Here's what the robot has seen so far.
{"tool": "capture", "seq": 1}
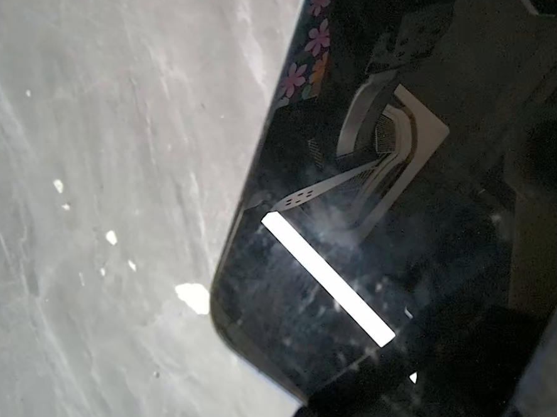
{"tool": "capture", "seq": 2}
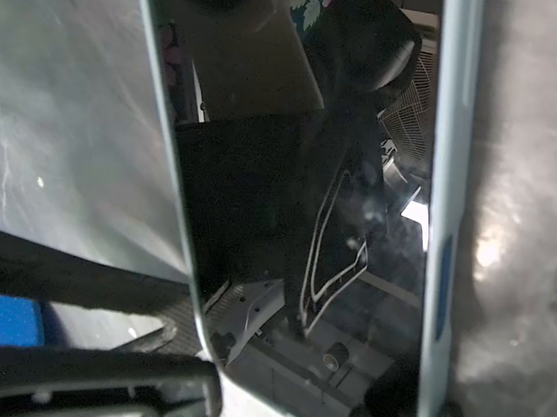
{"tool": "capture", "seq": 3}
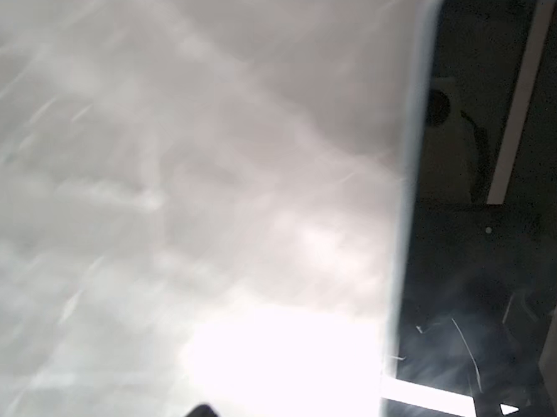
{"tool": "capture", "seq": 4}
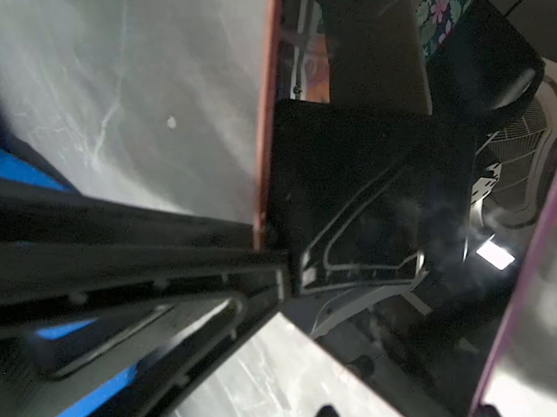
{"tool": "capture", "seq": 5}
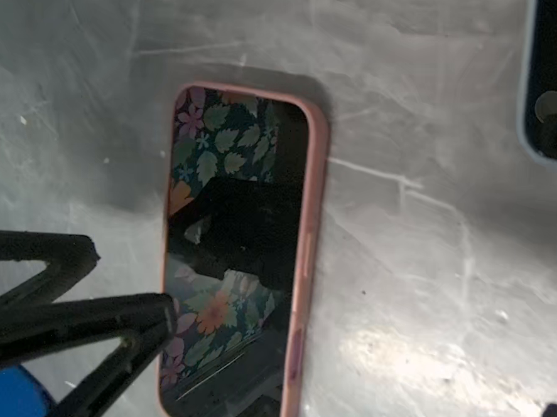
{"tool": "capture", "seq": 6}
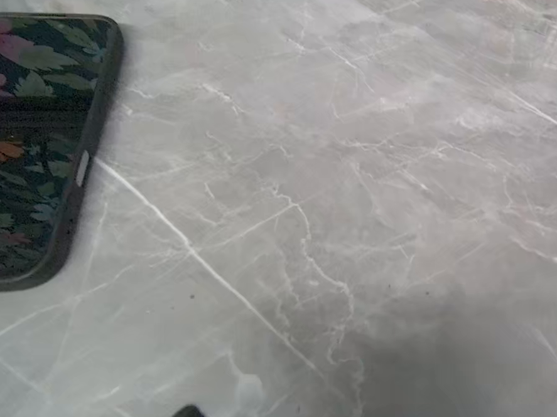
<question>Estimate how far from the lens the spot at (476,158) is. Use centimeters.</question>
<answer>22.0</answer>
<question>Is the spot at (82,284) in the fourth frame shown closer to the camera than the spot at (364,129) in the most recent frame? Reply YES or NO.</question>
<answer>YES.</answer>
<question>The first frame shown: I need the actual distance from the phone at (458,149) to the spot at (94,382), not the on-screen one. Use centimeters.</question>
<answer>15.3</answer>
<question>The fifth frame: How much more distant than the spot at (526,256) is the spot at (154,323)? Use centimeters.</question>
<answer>2.6</answer>
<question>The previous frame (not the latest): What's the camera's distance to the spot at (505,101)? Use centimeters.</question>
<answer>12.7</answer>
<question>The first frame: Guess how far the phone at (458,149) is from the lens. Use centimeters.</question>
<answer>7.4</answer>
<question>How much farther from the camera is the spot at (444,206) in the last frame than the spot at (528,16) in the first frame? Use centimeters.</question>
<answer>14.1</answer>
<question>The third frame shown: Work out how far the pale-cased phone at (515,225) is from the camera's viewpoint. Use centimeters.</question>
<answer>12.8</answer>
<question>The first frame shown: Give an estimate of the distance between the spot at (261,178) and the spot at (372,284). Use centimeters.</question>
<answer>3.3</answer>
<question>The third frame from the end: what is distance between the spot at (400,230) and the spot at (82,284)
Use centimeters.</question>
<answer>6.4</answer>
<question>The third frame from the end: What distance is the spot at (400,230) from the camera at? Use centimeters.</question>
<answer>9.8</answer>
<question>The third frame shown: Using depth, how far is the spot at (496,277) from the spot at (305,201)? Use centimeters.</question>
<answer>7.1</answer>
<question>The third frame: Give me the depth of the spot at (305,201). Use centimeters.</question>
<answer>15.1</answer>
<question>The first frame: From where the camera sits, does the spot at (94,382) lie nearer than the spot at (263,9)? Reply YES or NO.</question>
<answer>NO.</answer>
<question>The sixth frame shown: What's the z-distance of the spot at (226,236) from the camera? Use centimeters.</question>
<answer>21.0</answer>
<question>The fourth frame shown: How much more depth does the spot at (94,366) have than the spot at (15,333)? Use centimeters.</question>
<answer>4.3</answer>
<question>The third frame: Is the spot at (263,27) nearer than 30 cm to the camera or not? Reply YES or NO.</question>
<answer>YES.</answer>
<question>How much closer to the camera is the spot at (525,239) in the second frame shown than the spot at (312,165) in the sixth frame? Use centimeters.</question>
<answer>16.0</answer>
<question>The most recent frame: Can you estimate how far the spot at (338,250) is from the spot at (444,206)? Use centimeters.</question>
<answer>6.0</answer>
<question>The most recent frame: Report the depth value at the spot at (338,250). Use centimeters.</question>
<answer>20.1</answer>
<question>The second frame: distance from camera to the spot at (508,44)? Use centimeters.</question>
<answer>5.8</answer>
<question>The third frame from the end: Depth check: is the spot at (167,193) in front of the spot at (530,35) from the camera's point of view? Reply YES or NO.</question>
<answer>NO.</answer>
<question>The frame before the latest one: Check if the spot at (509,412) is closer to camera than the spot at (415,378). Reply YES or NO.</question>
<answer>YES.</answer>
